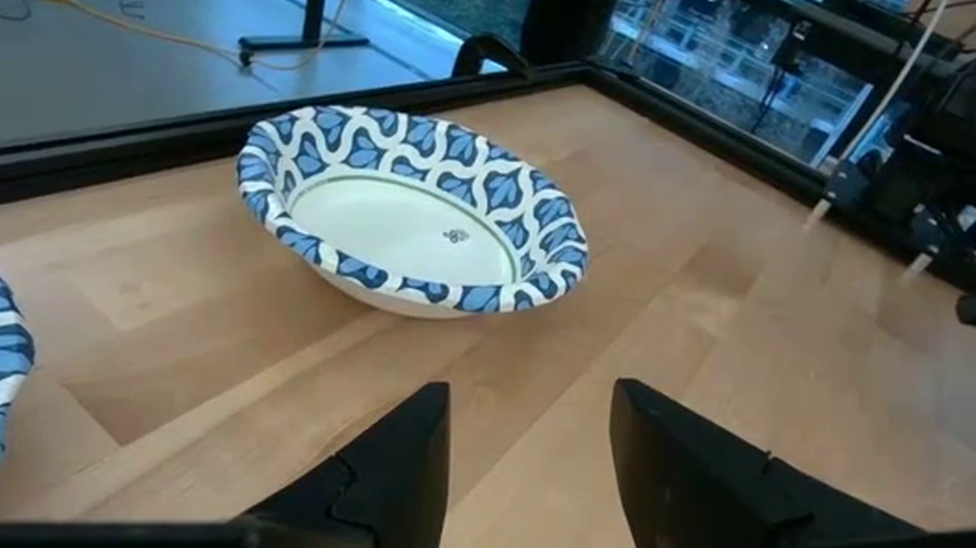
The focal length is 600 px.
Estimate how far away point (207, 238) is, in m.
0.29
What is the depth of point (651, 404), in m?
0.09
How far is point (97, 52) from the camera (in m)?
2.12
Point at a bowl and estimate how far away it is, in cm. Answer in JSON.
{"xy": [428, 221], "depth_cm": 35.5}
